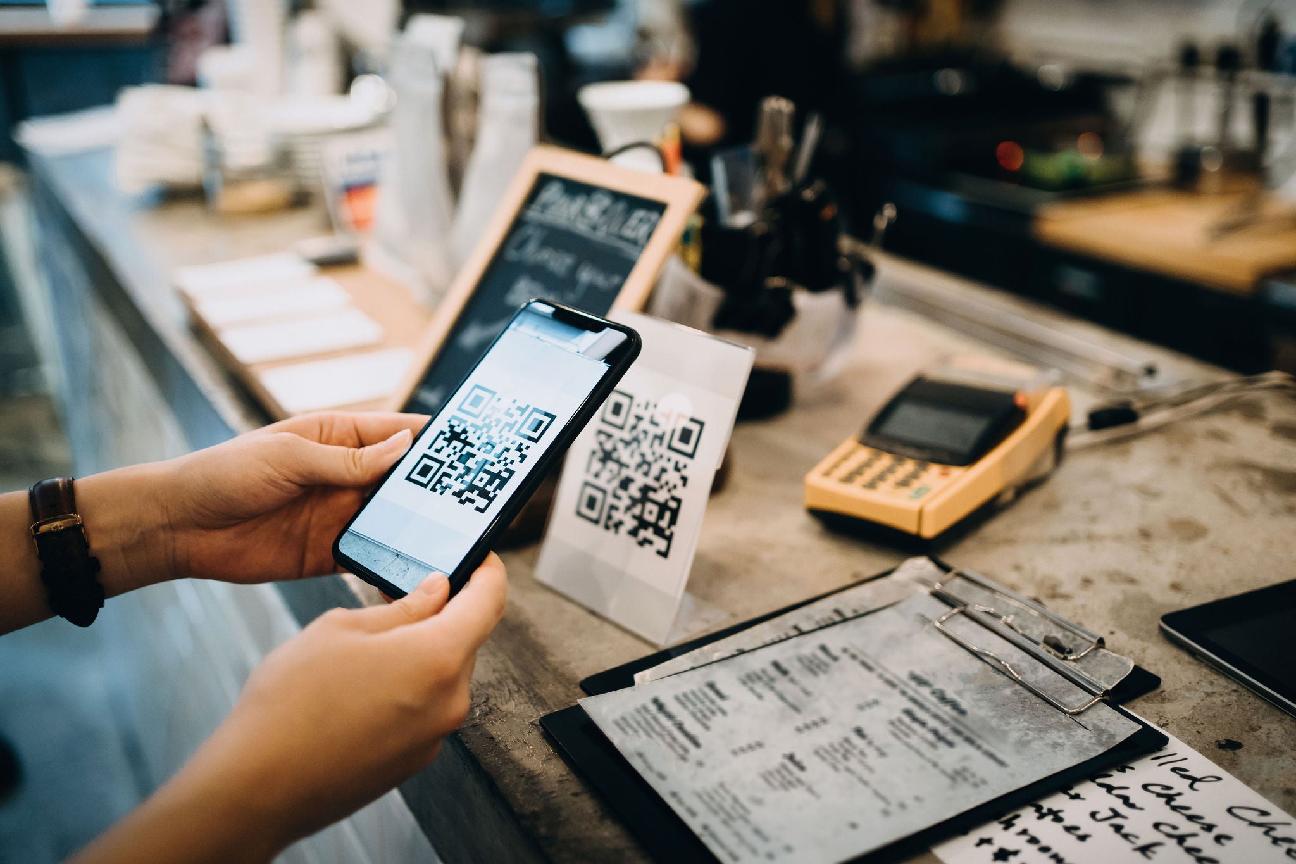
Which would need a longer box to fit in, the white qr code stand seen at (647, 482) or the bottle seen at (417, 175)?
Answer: the bottle
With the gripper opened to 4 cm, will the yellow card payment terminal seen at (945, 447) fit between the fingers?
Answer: nope
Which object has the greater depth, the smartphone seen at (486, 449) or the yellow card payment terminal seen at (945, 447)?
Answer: the yellow card payment terminal
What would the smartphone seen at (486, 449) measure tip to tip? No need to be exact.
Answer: approximately 15 cm
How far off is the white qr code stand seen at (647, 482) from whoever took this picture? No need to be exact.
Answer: approximately 55 cm
